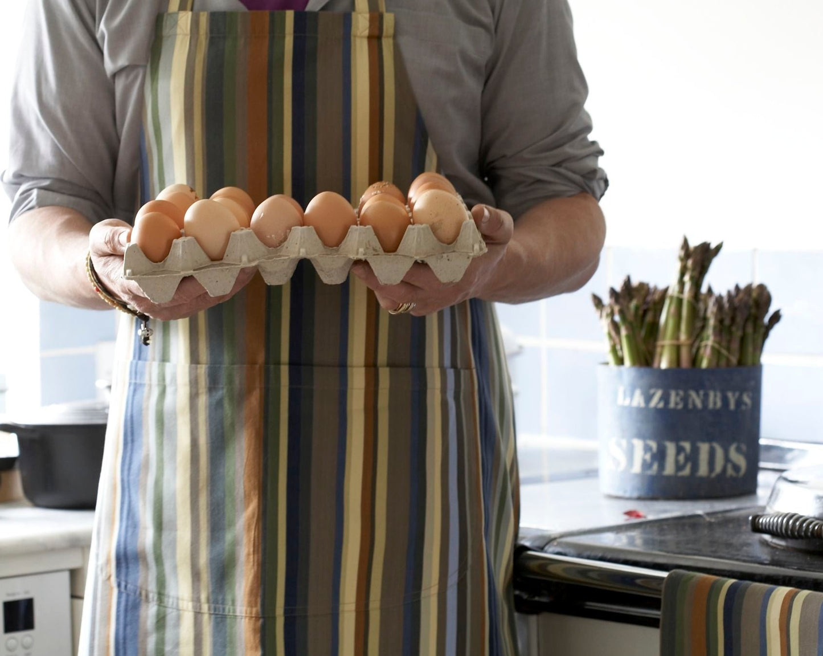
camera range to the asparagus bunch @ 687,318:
1.91m.
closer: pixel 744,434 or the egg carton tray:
The egg carton tray.
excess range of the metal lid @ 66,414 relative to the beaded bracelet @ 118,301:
0.54m.
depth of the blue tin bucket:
1.87m.
